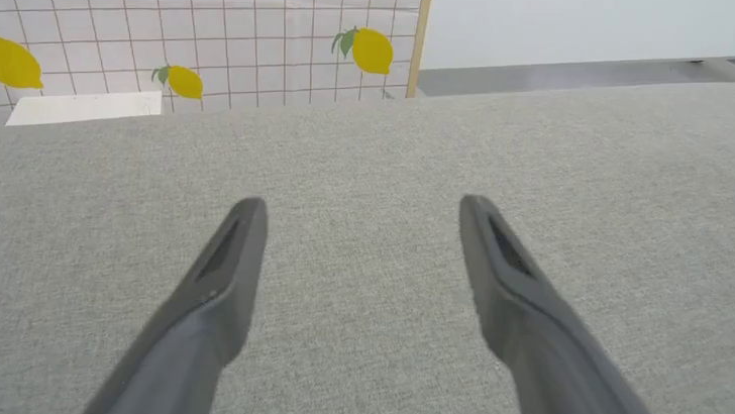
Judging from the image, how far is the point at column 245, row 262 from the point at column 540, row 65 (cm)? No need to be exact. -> 127cm
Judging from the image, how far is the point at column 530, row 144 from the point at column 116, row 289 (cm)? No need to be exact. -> 28cm
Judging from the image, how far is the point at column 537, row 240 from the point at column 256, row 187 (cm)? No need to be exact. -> 15cm
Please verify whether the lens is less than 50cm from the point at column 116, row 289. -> yes
